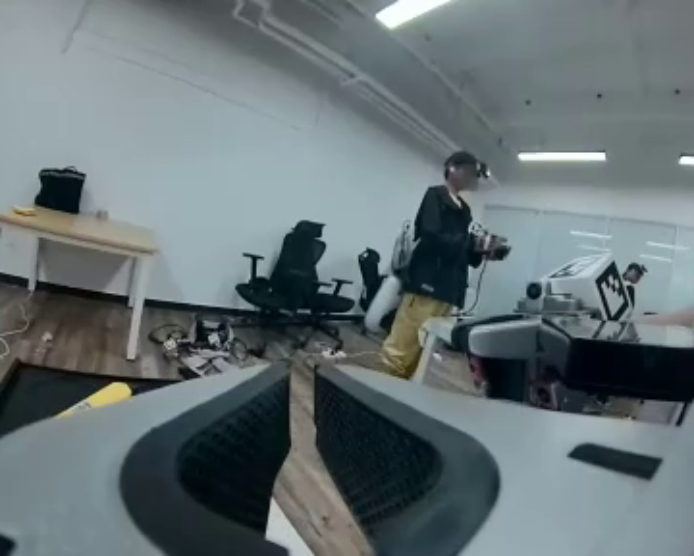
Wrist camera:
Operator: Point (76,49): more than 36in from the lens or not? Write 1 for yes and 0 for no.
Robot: 1
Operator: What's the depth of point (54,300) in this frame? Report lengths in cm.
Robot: 164.8cm.
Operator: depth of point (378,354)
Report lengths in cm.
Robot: 298.5cm.
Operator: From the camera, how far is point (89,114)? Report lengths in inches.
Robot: 60.6in.
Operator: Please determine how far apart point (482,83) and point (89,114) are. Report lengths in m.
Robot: 4.516m.
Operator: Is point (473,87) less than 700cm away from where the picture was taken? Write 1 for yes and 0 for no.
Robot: 1
